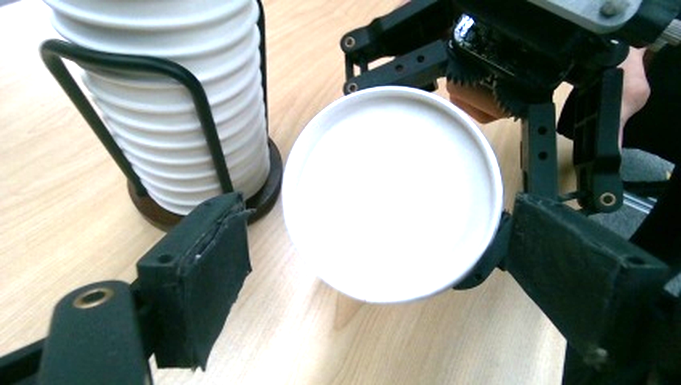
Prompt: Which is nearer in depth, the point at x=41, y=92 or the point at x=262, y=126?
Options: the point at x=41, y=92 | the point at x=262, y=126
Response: the point at x=262, y=126

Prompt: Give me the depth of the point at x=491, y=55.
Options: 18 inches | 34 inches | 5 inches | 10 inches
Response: 5 inches

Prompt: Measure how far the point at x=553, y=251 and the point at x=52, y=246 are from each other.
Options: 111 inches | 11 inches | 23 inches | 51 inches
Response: 11 inches

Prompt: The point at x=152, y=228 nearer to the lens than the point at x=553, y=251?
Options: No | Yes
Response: No

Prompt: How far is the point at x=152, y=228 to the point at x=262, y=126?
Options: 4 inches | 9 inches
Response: 4 inches

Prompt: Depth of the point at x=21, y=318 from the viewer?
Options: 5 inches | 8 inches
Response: 8 inches

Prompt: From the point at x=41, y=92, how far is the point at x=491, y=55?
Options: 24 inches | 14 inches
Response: 14 inches

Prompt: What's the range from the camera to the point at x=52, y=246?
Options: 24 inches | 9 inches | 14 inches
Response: 9 inches

